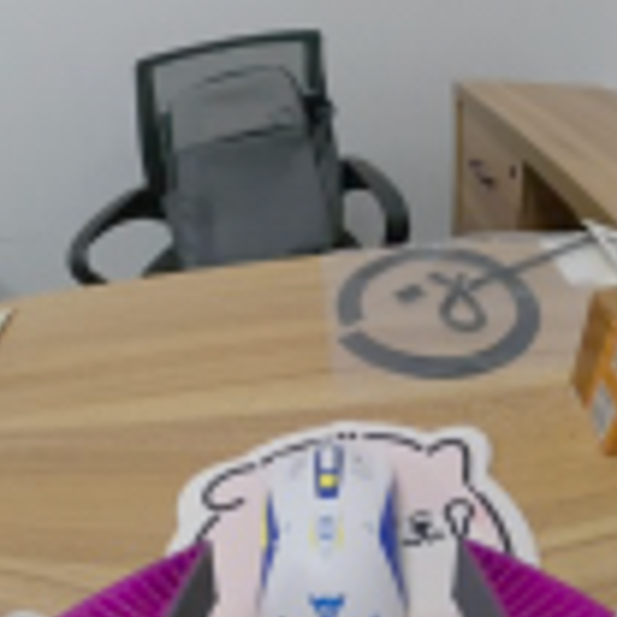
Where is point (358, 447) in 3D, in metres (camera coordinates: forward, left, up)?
(0.293, -0.029, -0.080)

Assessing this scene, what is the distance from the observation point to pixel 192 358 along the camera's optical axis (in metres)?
0.383

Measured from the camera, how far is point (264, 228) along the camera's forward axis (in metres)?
0.971

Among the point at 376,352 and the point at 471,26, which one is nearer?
the point at 376,352

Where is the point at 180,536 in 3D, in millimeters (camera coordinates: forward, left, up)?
(254, 69, -121)

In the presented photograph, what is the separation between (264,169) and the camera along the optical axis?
3.206ft

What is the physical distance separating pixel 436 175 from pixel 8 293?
63.56 inches

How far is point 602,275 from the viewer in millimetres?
405

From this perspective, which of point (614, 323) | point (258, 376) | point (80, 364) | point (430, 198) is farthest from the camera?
point (430, 198)

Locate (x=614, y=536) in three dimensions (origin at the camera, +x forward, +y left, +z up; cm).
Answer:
(21.9, -16.1, -11.7)

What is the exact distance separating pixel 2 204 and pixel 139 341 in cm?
156.0

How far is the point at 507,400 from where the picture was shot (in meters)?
0.311

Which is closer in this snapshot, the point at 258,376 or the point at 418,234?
the point at 258,376

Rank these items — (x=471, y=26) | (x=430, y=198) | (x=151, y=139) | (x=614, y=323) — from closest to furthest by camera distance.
(x=614, y=323) → (x=151, y=139) → (x=471, y=26) → (x=430, y=198)

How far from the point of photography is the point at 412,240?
5.552 ft

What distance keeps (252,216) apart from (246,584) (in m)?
0.811

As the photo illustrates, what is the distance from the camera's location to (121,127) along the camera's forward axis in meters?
1.474

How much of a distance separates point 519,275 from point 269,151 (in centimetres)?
67.7

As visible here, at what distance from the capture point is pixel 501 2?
1.247 metres

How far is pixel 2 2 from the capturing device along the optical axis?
118.7 centimetres

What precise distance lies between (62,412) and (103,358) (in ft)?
0.198

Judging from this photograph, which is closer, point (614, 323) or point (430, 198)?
point (614, 323)

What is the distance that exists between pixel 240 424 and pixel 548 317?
0.243m
